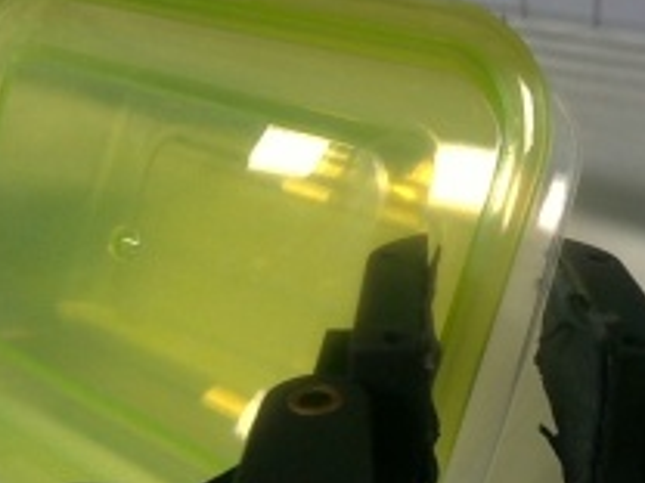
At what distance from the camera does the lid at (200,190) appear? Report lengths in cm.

16.2 centimeters

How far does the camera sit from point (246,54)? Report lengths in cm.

15.9 centimeters

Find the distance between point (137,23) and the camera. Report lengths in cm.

17.1 centimeters

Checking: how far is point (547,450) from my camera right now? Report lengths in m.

0.148 meters

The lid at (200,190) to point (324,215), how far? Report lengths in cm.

3.6 centimeters

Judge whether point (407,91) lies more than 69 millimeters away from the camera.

yes

